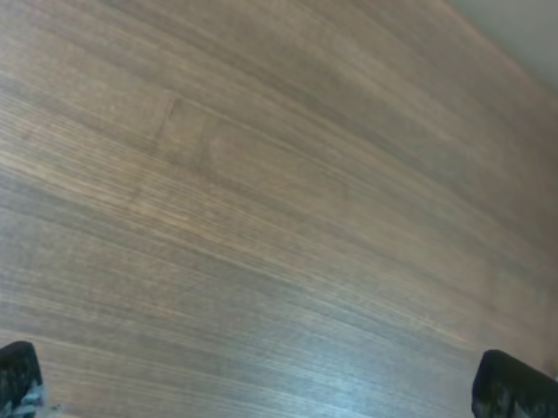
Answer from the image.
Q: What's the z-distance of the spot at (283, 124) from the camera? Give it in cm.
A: The camera is 38.4 centimeters from the spot at (283, 124).
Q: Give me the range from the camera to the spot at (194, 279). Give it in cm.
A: I'd estimate 31.7 centimeters.
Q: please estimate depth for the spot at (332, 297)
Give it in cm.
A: It's roughly 37.6 centimeters from the lens.
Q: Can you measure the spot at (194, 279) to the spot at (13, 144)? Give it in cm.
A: Somewhere around 14.5 centimeters.
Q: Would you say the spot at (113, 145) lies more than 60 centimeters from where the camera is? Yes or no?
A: No.
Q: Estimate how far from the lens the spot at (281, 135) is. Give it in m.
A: I'd estimate 0.381 meters.
